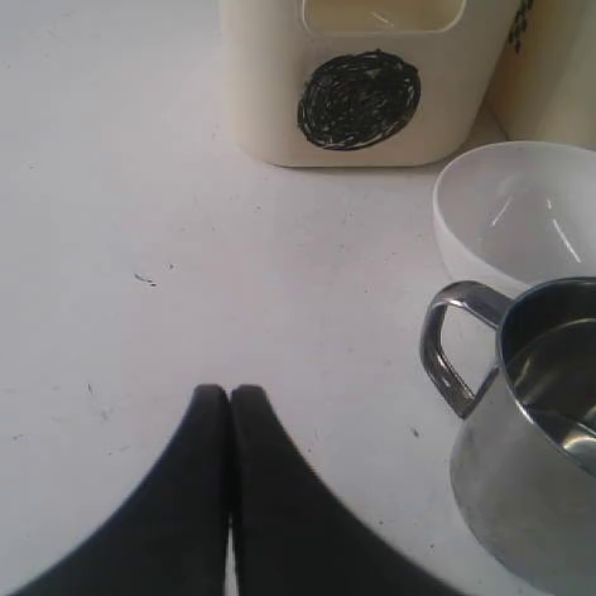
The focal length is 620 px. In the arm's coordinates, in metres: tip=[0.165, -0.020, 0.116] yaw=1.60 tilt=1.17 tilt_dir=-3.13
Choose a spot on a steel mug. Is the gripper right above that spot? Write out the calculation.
Steel mug: at (538, 466)
Going straight down, the gripper lands: below the image
Error right in the image ≈ 0.088 m
Error up in the image ≈ 0.022 m
Image right, in the arm's axes = (cos(yaw), sin(yaw)) = (cos(1.60), sin(1.60)) = (-0.029, 1.000)
Image up, in the arm's axes = (-sin(yaw), cos(yaw)) = (-1.000, -0.029)
Move = error right × image right + error up × image up = 0.088 × (-0.029, 1.000) + 0.022 × (-1.000, -0.029) = (-0.025, 0.087) m
New position = tip + move = (0.165, -0.020) + (-0.025, 0.087) = (0.140, 0.067) m
Distance to move = √((-0.025)² + 0.087²) = 0.091 m
Lined up (within 0.02 m)? 0.091 ≥ 0.02, so no
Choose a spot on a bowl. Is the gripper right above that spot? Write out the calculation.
Bowl: at (529, 214)
Going straight down, the gripper lands: below the image
Error right in the image ≈ 0.174 m
Error up in the image ≈ 0.208 m
Image right, in the arm's axes = (cos(yaw), sin(yaw)) = (cos(1.60), sin(1.60)) = (-0.029, 1.000)
Image up, in the arm's axes = (-sin(yaw), cos(yaw)) = (-1.000, -0.029)
Move = error right × image right + error up × image up = 0.174 × (-0.029, 1.000) + 0.208 × (-1.000, -0.029) = (-0.213, 0.168) m
New position = tip + move = (0.165, -0.020) + (-0.213, 0.168) = (-0.048, 0.148) m
Distance to move = √((-0.213)² + 0.168²) = 0.271 m
Lined up (within 0.02 m)? 0.271 ≥ 0.02, so no
